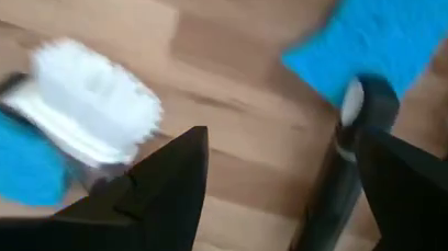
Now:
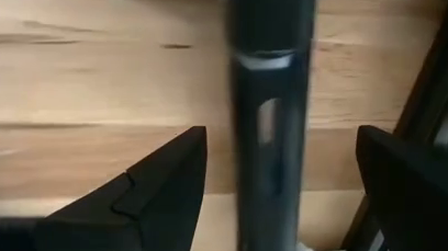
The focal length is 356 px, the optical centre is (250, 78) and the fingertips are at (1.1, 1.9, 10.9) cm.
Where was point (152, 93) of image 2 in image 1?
[275, 149]
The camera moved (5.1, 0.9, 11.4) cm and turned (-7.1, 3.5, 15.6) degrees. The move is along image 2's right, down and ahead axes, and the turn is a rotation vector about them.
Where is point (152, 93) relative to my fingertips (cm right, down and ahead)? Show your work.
Match in image 1: (275, 149)
Lens distortion: small
Without the rotation = (275, 149) rotated by (7.1, -3.5, -15.6) degrees = (265, 98)
Parallax in x = 265 − 152 = 113 px
Pixels from centre = 265 − 250 = 15 px
Depth = (focal length × move right − pixels from centre × move ahead) / parallax = (356 × 5.1 − 15 × 11.4) / 113 = (1815.6 − 171) / 113 = 1644.6 / 113 = 14.6 cm
Right of the camera = (x − centre x) × depth / focal length = (152 − 250) × 14.6 / 356 = -4.0 cm
Down from the camera = (y − centre y) × depth / focal length = (93 − 78) × 14.6 / 356 = 0.6 cm
Offset = (right, down, depth) − fingertips = (-4.0, 0.6, 14.6) − (1.1, 1.9, 10.9) = (-5.1, -1.3, 3.7) cm
If I closed now, would that point be between the fingertips? no
